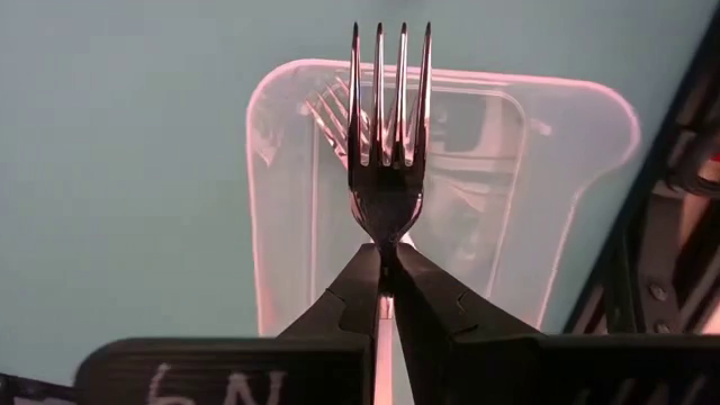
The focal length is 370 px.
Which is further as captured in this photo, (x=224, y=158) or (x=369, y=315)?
(x=224, y=158)

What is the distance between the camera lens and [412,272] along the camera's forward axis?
0.085m

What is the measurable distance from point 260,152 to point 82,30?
0.121m

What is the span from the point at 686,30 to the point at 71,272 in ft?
1.362

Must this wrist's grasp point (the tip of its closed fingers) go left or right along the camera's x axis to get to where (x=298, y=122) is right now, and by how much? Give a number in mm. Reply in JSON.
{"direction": "left", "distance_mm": 46}

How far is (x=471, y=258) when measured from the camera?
0.236m

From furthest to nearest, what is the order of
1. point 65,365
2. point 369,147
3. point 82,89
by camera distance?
point 65,365, point 82,89, point 369,147

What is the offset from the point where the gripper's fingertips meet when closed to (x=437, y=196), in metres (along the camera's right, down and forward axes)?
(0.037, -0.020, 0.115)

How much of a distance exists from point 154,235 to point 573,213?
0.275 meters

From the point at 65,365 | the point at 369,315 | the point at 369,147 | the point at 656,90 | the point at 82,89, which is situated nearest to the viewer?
the point at 369,315

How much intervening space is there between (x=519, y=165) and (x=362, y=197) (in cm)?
14.3

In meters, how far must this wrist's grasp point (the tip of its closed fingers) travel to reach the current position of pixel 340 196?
0.125

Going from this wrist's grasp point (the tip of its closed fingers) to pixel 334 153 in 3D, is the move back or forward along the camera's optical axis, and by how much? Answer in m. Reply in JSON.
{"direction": "forward", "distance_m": 0.112}

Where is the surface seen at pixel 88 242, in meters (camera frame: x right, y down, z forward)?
(-0.195, 0.032, 0.262)

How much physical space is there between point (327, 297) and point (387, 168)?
46 mm

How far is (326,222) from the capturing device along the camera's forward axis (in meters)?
0.239

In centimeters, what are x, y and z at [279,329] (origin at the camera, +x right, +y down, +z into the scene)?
(-5.9, 9.9, 27.6)

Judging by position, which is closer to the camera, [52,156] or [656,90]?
[656,90]

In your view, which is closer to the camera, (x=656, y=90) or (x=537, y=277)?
(x=656, y=90)

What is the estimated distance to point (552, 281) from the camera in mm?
239

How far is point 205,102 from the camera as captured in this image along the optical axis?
218mm

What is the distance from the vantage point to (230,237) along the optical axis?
25.1 cm

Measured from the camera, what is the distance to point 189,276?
0.869ft

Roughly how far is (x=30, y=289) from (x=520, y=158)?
36.7 centimetres

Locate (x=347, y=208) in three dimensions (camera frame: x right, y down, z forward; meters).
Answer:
(-0.007, 0.007, 0.233)

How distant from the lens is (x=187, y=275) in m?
0.265

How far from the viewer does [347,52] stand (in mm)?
200
